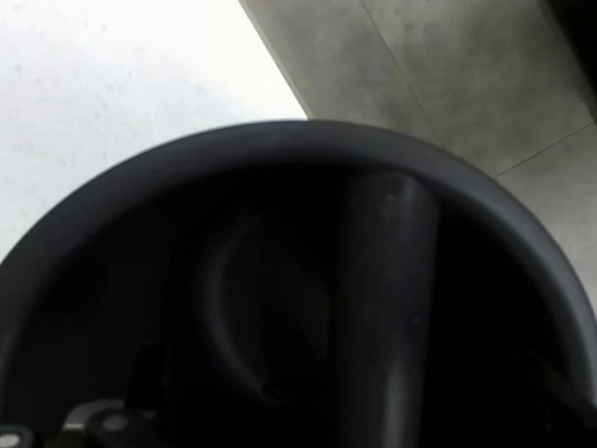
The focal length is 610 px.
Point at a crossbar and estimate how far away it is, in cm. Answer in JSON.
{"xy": [386, 330], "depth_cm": 15.7}
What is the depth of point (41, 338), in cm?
17.2
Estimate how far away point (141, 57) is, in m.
0.29
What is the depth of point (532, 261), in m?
0.15
